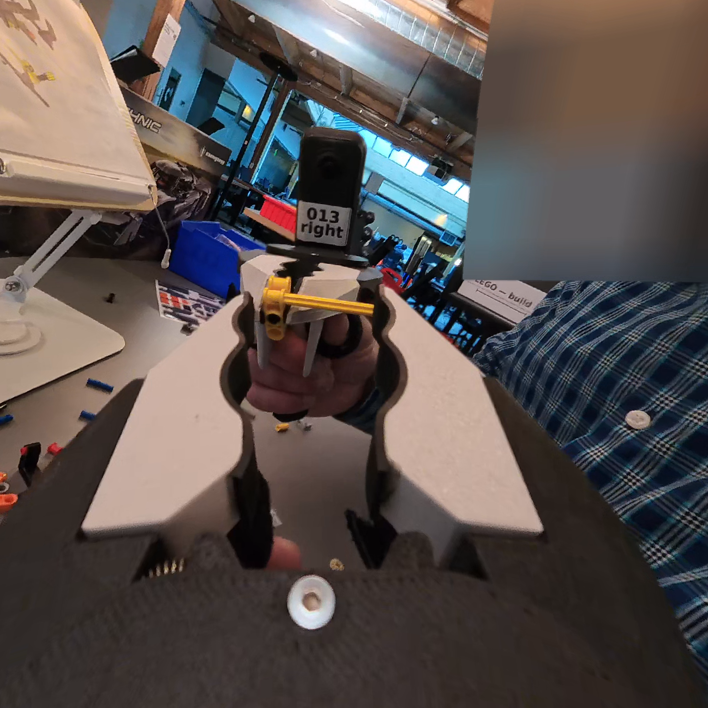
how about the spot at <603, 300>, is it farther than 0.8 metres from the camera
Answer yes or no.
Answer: No
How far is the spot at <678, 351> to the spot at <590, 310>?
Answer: They're about 0.080 metres apart.
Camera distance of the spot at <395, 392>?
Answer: 0.097 metres from the camera.
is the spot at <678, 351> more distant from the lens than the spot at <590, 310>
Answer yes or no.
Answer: No
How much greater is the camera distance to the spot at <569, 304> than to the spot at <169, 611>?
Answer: Depth difference is 0.295 metres.
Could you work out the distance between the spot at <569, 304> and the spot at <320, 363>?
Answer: About 0.229 metres, straight-line.
